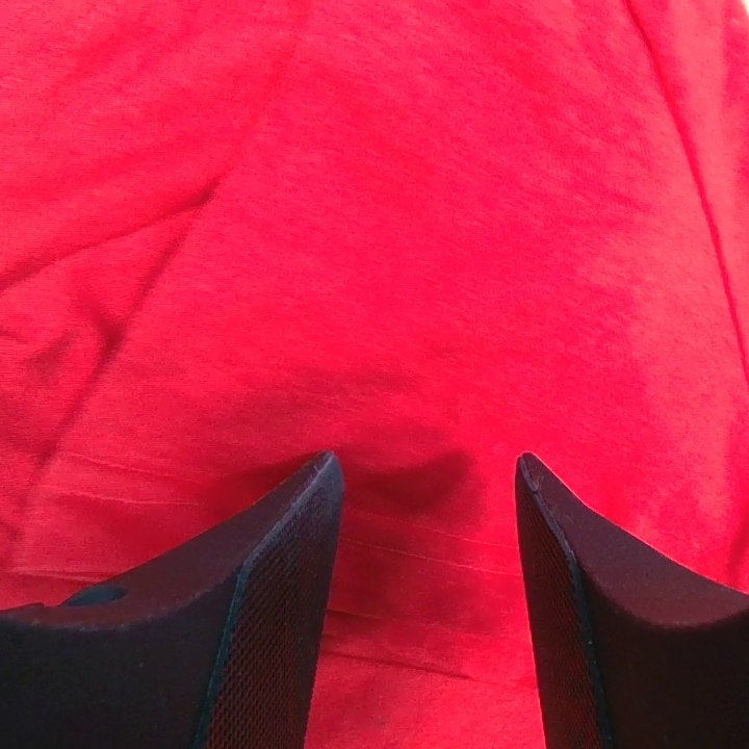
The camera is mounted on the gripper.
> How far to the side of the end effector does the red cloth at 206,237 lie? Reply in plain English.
It comes to 47 millimetres left.
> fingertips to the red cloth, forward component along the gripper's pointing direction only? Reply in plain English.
The red cloth is 35 millimetres ahead.
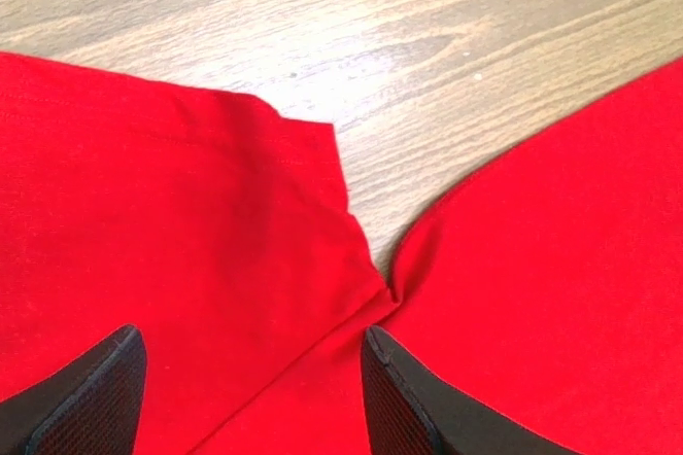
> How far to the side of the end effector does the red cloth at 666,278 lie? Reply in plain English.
It comes to 196 millimetres right.
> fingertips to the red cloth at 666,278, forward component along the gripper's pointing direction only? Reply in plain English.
The red cloth at 666,278 is 122 millimetres ahead.
